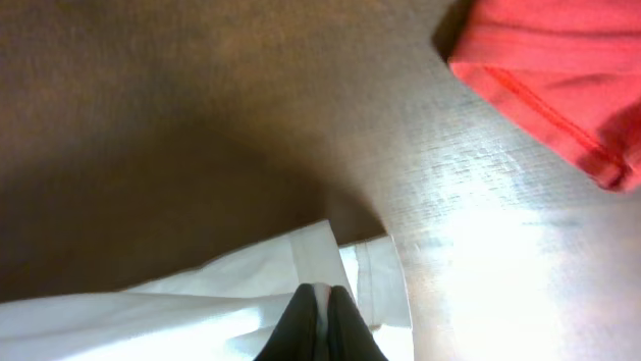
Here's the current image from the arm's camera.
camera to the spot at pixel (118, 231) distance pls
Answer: 17.3 cm
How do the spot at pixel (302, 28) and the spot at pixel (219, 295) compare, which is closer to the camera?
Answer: the spot at pixel (302, 28)
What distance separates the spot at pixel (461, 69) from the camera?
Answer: 13.8 cm
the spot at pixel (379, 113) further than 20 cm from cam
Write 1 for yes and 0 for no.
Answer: 0
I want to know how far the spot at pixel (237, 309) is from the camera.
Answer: 18.1 cm
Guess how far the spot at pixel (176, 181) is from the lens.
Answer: 16.0 cm
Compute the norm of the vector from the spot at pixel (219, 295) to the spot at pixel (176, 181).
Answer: 7.1 cm
